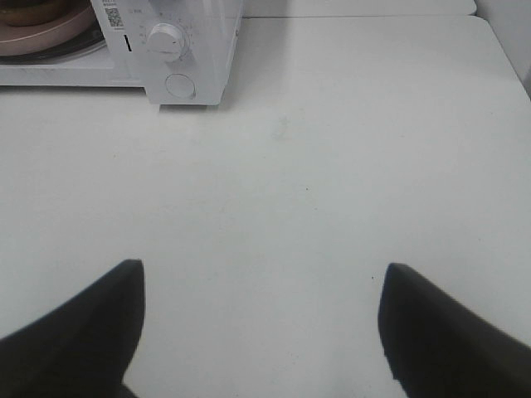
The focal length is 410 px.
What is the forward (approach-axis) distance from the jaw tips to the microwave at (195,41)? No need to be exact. 0.38 m
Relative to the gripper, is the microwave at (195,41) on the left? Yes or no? yes
